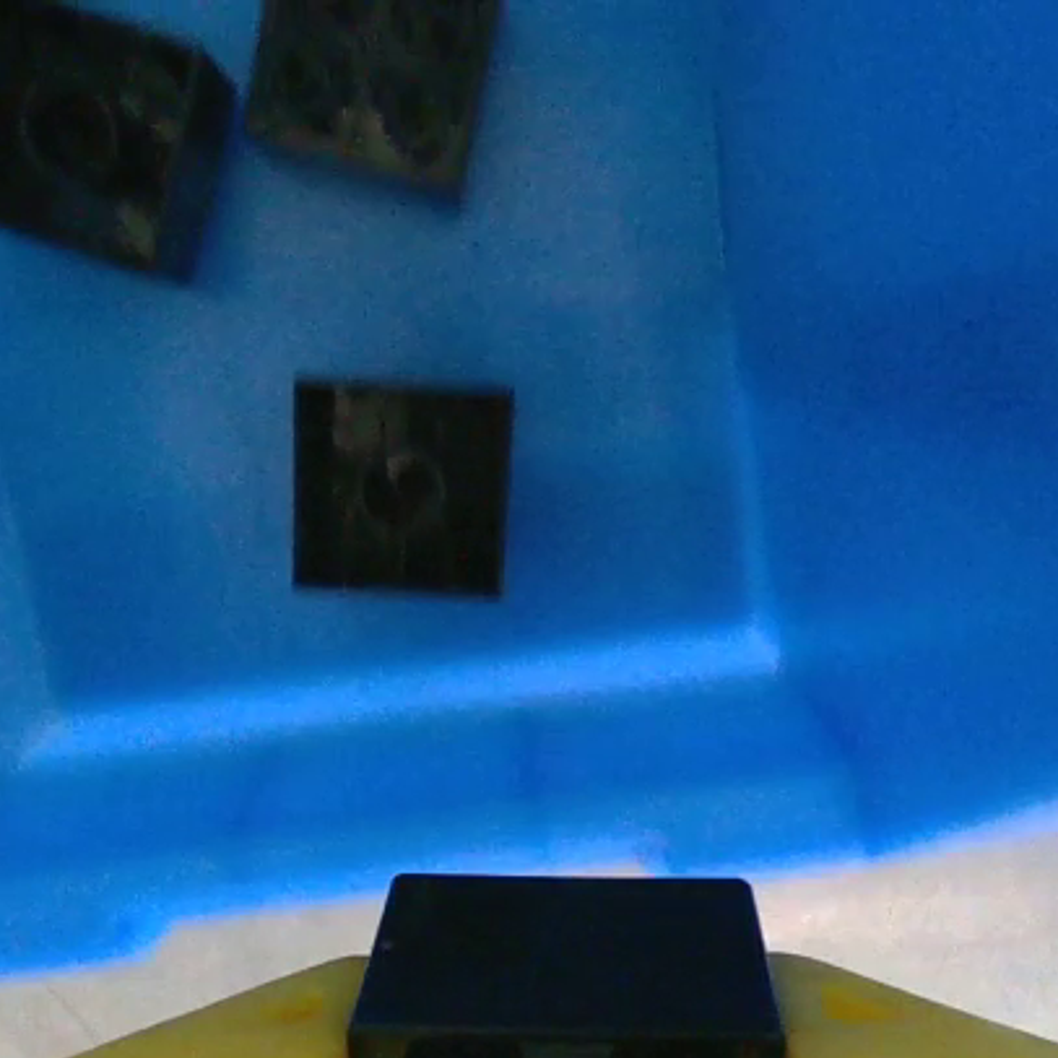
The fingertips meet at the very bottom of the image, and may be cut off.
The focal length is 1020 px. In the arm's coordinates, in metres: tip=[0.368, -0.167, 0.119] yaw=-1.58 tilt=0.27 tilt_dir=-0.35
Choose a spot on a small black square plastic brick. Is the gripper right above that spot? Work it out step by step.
Small black square plastic brick: pixel (567, 968)
Where the gripper would land: (565, 1013)
Error right in the image ~ -0.001 m
Error up in the image ~ 0.012 m
Image right, in the arm's axes = (cos(yaw), sin(yaw)) = (cos(-1.58), sin(-1.58)) = (-0.009, -1.000)
Image up, in the arm's axes = (-sin(yaw), cos(yaw)) = (1.000, -0.009)
Move = error right * image right + error up * image up = -0.001 * (-0.009, -1.000) + 0.012 * (1.000, -0.009) = (0.012, 0.001) m
New position = tip + move = (0.368, -0.167) + (0.012, 0.001) = (0.380, -0.166) m
Distance to move = sqrt(0.012**2 + 0.001**2) = 0.012 m
Lined up (within 0.02 m)? 0.012 < 0.02, so yes
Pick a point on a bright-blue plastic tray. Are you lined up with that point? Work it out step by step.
Bright-blue plastic tray: pixel (937, 391)
Where the gripper would land: (565, 1013)
Error right in the image ~ 0.040 m
Error up in the image ~ 0.055 m
Image right, in the arm's axes = (cos(yaw), sin(yaw)) = (cos(-1.58), sin(-1.58)) = (-0.009, -1.000)
Image up, in the arm's axes = (-sin(yaw), cos(yaw)) = (1.000, -0.009)
Move = error right * image right + error up * image up = 0.040 * (-0.009, -1.000) + 0.055 * (1.000, -0.009) = (0.055, -0.040) m
New position = tip + move = (0.368, -0.167) + (0.055, -0.040) = (0.423, -0.207) m
Distance to move = sqrt(0.055**2 + (-0.040)**2) = 0.068 m
Lined up (within 0.02 m)? 0.068 >= 0.02, so no
